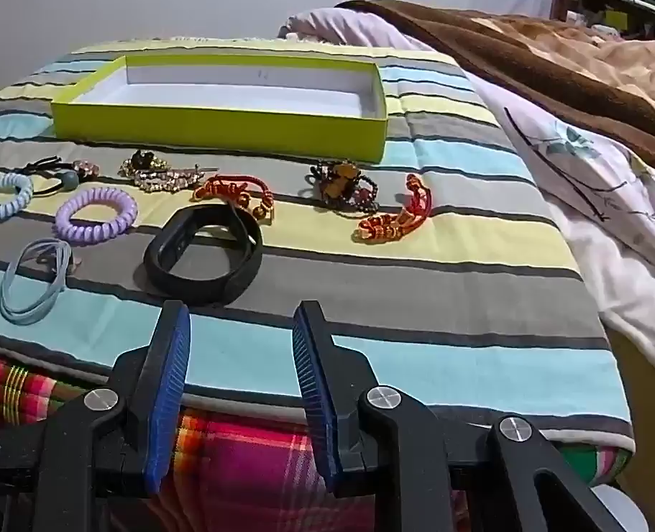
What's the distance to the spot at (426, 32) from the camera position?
73.6 centimeters
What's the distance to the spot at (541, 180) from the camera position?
52.3 centimeters
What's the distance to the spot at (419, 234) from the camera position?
26.1 centimeters
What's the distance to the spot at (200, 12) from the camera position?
127.4 centimeters
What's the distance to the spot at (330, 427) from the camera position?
8.1 centimeters
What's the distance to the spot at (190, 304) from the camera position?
20.1 centimeters
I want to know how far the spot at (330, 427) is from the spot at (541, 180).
54.0 centimeters
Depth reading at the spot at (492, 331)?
20.5 centimeters
